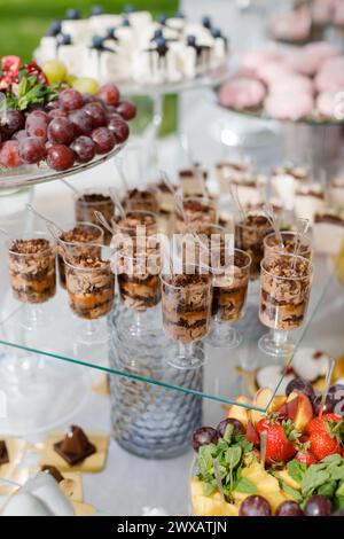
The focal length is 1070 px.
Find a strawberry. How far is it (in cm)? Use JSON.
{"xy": [278, 438], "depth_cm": 89.2}
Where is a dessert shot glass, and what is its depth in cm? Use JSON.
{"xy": [283, 301], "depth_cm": 94.7}
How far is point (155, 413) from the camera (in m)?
1.036
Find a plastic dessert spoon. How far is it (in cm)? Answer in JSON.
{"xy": [327, 384], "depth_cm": 90.2}
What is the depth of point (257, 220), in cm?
107.4
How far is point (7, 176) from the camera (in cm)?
96.4
